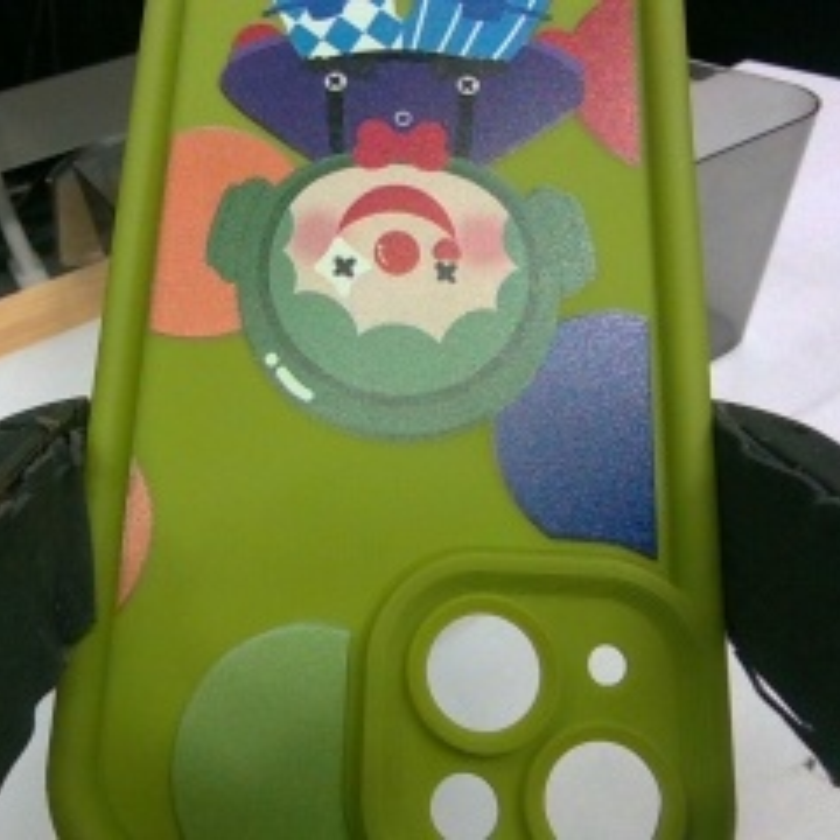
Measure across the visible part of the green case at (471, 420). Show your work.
Real span ≈ 6.9 cm
Endpoints: (92, 420), (708, 420)
Span in pixels = 708 − 92 = 616 px
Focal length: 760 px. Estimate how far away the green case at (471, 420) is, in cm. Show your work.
Distance = focal length × real span ÷ span in pixels = 760 × 6.9 ÷ 616 = 8.5 cm
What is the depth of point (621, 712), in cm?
8.0
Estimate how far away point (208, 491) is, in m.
0.085
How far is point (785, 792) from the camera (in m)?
0.189
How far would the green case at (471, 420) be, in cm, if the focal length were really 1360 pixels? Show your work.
Distance = focal length × real span ÷ span in pixels = 1360 × 6.9 ÷ 616 = 15.2 cm
